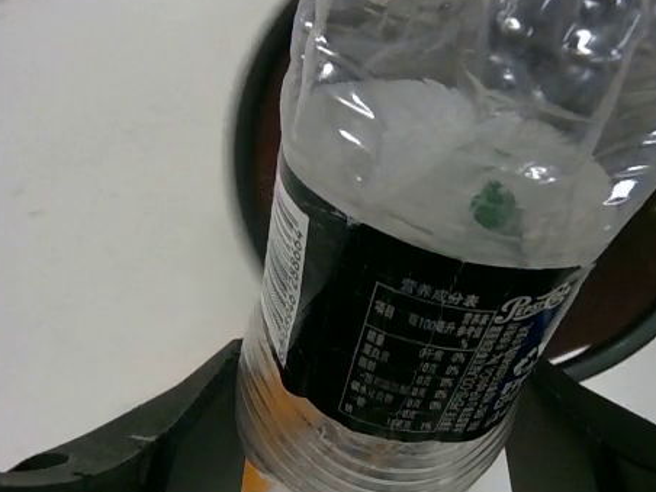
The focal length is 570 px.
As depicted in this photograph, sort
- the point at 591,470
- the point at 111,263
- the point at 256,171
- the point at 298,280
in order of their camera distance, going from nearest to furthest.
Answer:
the point at 591,470 → the point at 298,280 → the point at 256,171 → the point at 111,263

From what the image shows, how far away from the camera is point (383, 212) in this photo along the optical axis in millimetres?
86

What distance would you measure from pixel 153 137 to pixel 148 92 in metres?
0.043

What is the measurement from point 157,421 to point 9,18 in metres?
0.595

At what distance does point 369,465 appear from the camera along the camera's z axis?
11.2 cm

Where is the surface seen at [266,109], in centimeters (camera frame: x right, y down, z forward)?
(-2.5, -5.5, 23.6)

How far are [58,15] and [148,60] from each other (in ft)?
0.338

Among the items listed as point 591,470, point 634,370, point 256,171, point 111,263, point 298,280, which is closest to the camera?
point 591,470

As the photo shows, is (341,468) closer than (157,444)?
No

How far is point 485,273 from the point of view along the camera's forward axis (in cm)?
8.5

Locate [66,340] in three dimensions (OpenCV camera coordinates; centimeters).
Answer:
(-21.9, 8.0, 49.8)

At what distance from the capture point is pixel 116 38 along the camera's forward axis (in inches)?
21.39

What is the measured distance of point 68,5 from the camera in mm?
558

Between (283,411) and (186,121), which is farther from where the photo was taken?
(186,121)

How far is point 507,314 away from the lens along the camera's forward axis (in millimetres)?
89

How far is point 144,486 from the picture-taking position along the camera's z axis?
79 mm

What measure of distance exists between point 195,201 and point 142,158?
0.207 ft

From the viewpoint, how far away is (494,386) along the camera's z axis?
0.100 metres

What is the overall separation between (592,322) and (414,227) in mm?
151

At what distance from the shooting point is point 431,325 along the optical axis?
0.295 ft

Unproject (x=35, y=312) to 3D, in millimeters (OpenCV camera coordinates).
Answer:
(-248, 57, 508)

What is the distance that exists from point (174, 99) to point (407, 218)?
0.478 meters

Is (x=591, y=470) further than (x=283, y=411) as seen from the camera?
No
